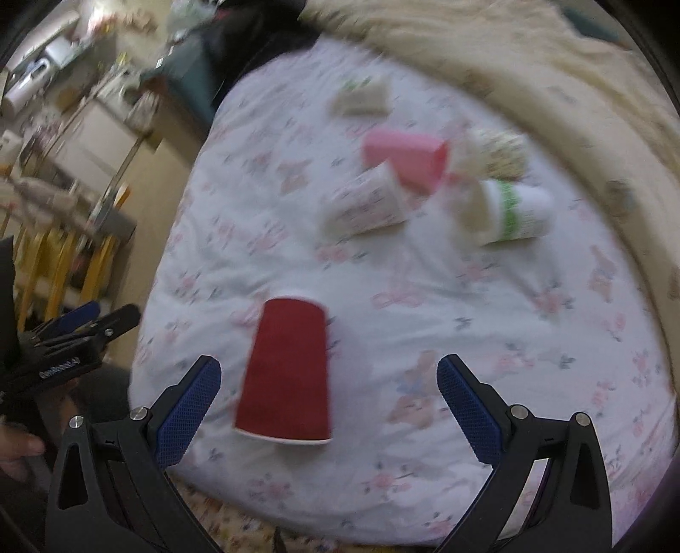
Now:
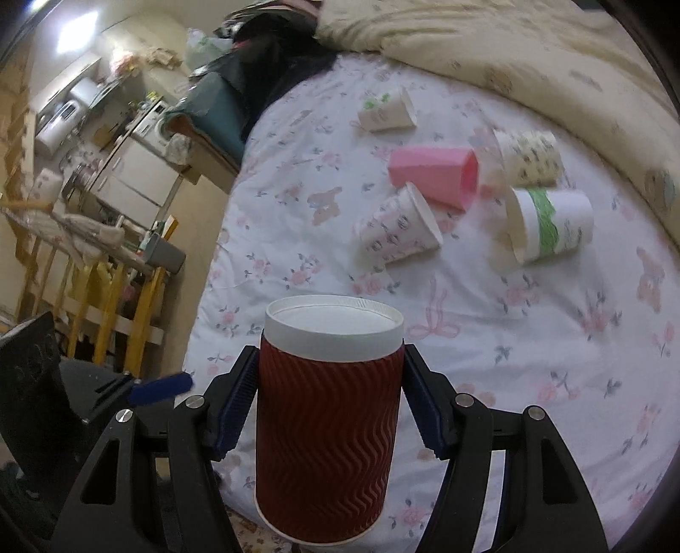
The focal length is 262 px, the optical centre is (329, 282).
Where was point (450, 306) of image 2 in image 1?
[414, 277]
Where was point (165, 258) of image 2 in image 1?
[115, 227]
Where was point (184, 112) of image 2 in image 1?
[160, 74]
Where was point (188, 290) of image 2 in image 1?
[137, 261]
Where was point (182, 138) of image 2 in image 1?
[150, 102]
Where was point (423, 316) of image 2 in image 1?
[388, 285]
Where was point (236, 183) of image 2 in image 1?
[203, 149]
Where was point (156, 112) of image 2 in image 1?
[123, 76]
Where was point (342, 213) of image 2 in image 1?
[311, 185]
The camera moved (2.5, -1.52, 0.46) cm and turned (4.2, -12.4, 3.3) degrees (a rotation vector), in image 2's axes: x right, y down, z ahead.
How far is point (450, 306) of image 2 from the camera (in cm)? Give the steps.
Same point in image 1: (414, 277)
Lens distortion: too large to triangulate
Depth ≈ 22.4 cm
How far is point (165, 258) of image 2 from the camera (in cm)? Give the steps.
Same point in image 1: (115, 227)
Lens distortion: too large to triangulate
Depth ≈ 133.9 cm
